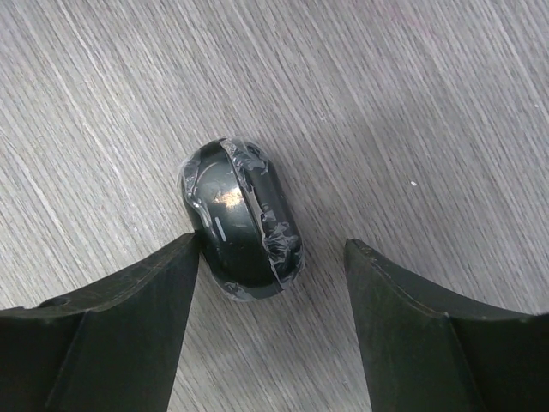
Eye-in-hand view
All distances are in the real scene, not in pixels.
The estimated distance from the spot at pixel <165, 97> to the spot at pixel <317, 327> is 125 millimetres.
The 3D distance between the spot at pixel <407, 128> and the spot at pixel <343, 281> comes to 74 millimetres.
In this image, the depth of the spot at pixel <238, 17> is roughly 147 millimetres.
Seen from the camera, the spot at pixel <317, 327> lies at a depth of 154 millimetres.
The z-distance from the camera to the spot at pixel <407, 128> is 150 millimetres.
In the real scene, the spot at pixel <527, 296> and the spot at pixel <238, 17> are separated by 183 millimetres, point to point.
The picture puts the spot at pixel <144, 302> at a depth of 90 millimetres.
